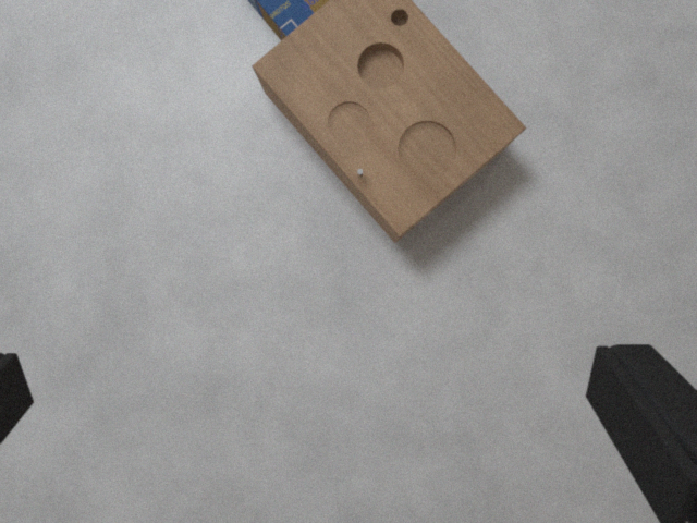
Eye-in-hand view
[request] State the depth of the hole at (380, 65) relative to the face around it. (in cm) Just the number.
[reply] 1.1
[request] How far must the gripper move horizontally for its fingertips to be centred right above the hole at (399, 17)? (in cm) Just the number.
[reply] 23.3
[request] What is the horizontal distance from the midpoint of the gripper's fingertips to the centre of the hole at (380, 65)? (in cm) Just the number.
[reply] 19.3
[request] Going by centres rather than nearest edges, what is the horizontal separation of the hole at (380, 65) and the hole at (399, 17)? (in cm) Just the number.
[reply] 4.1
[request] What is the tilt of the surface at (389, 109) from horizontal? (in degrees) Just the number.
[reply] 0
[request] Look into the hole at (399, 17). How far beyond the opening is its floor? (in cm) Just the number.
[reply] 1.3
